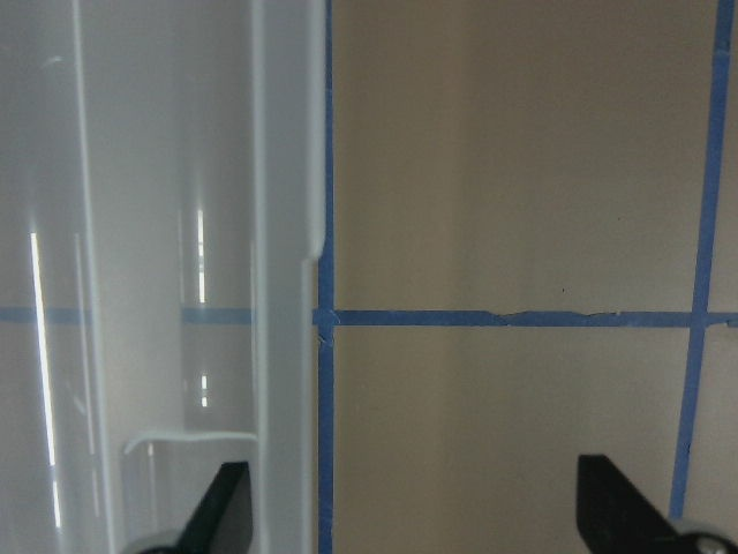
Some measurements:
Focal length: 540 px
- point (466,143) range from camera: 32.2 centimeters
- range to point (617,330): 34.3 centimeters
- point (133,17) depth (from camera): 30.7 centimeters
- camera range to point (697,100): 32.0 centimeters
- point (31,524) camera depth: 36.0 centimeters
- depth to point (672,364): 34.7 centimeters
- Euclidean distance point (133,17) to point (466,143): 20.6 centimeters
